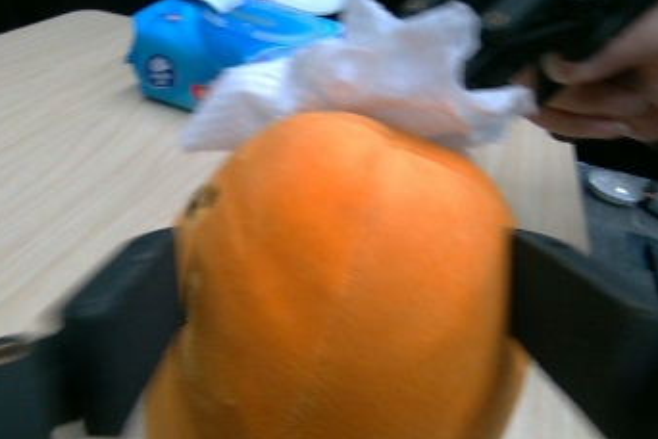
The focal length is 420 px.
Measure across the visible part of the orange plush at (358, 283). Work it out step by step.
Actual size ≈ 6.8 cm
Edge pixels: (181, 283), (508, 283)
Apparent size = 508 − 181 = 327 px
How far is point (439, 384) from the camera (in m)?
0.075
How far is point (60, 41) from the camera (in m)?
0.458
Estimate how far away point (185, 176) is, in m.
0.294
